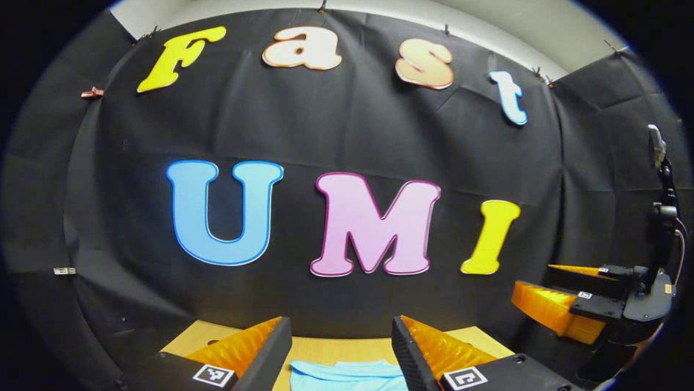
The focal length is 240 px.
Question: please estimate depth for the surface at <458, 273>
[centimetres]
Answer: Approx. 64.7 cm.

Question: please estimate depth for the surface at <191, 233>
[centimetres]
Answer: Approx. 53.2 cm.

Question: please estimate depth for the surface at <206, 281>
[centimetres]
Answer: Approx. 55.0 cm.

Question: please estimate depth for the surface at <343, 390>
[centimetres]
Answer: Approx. 38.3 cm.

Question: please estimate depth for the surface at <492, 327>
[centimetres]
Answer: Approx. 66.7 cm.

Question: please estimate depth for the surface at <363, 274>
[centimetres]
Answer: Approx. 61.8 cm.

